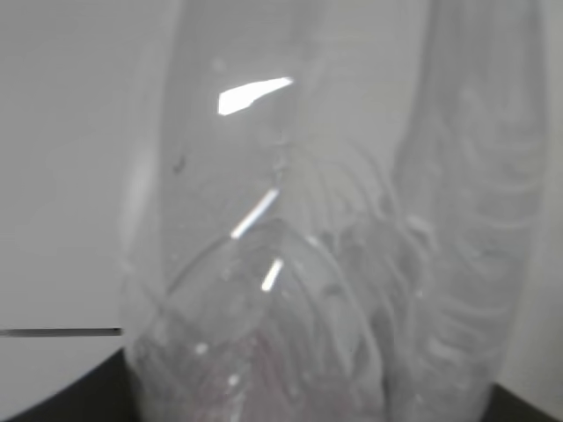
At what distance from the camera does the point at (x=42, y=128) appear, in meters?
0.365 meters.
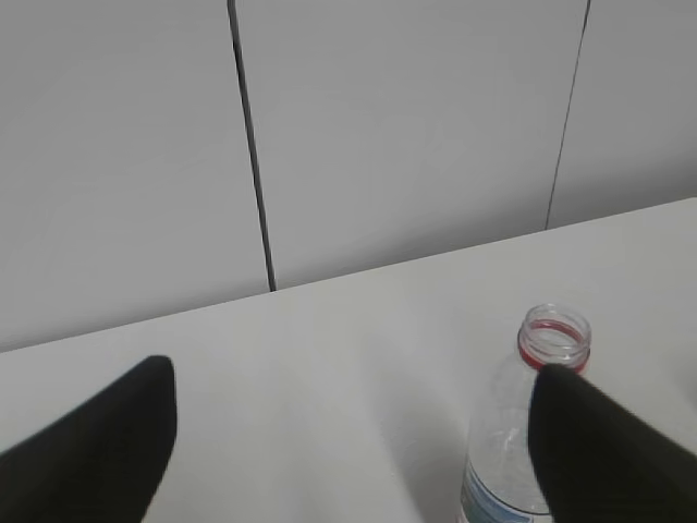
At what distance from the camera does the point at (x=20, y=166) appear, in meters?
0.466 meters.
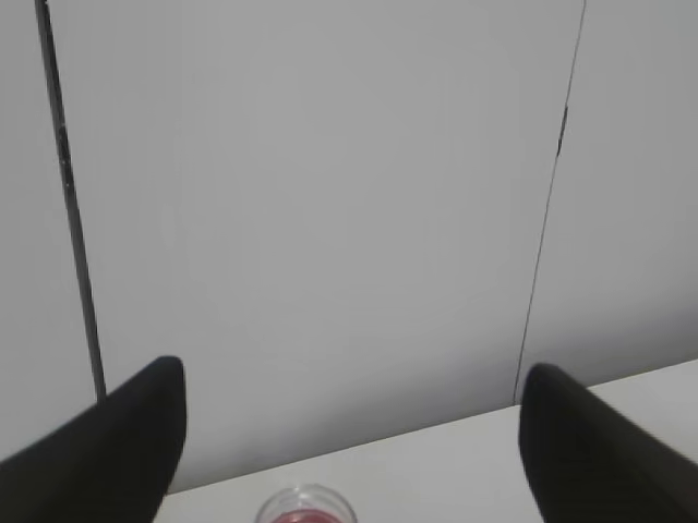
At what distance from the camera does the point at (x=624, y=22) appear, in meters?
0.431 meters.
